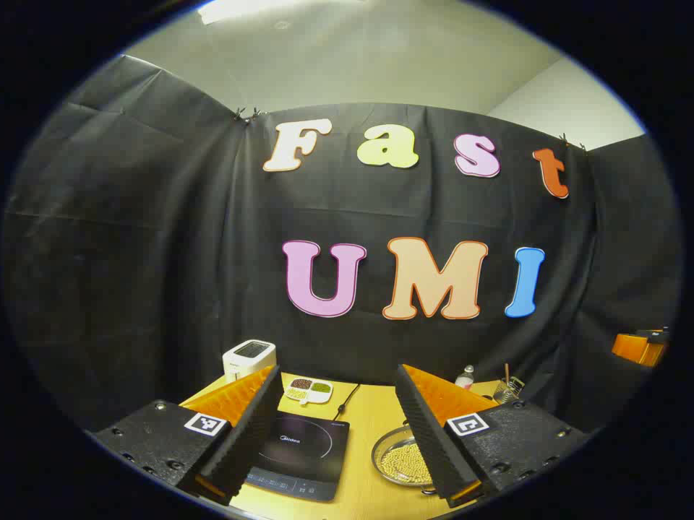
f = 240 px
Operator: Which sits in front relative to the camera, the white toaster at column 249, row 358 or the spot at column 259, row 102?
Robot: The white toaster at column 249, row 358
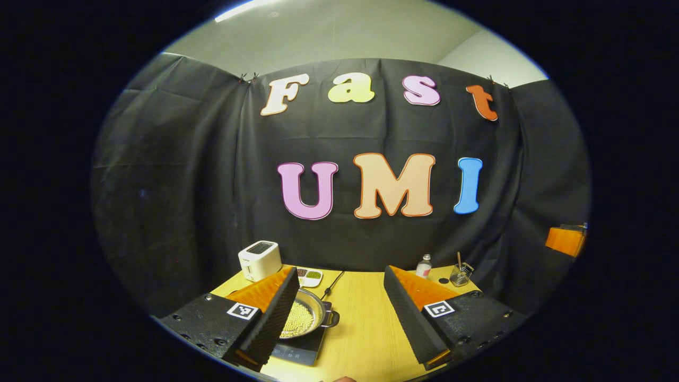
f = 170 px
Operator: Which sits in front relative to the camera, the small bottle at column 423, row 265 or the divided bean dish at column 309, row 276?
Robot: The small bottle
